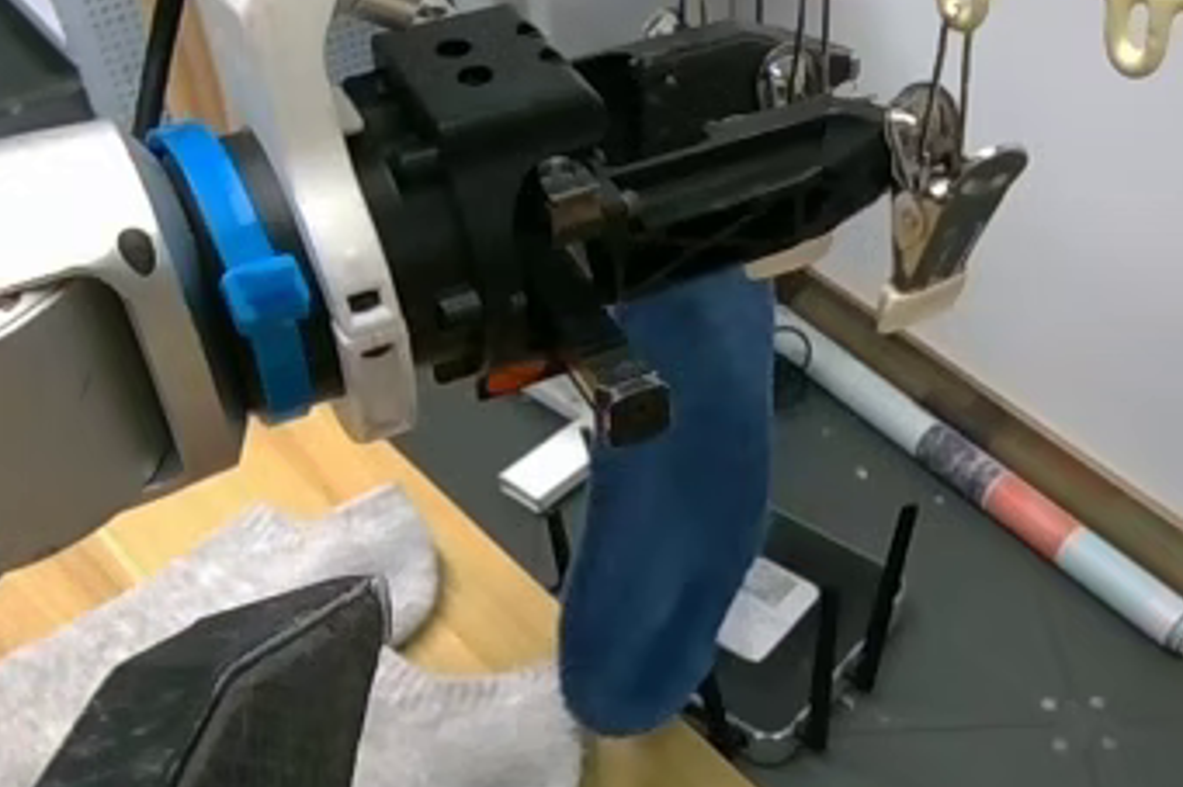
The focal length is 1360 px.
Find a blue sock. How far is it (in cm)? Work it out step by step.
Position in the image: (667, 511)
Edge pixels: (592, 486), (766, 520)
Size in the image = √((766 - 592)² + (520 - 486)²) = 177 px
Actual size ≈ 4.8 cm
Distance = focal length × actual size / size in the image = 1360 × 4.8 / 177 = 36.9 cm
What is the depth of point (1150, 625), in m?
1.257
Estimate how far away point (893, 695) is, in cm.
124.2
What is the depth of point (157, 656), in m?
0.082
